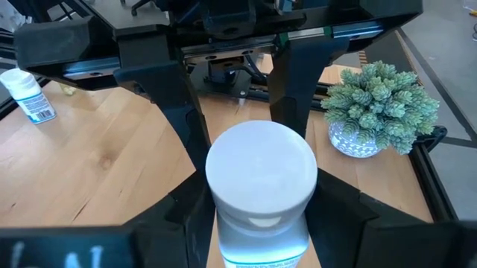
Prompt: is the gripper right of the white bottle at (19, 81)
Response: Yes.

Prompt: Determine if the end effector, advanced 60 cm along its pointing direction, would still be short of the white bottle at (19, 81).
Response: No.

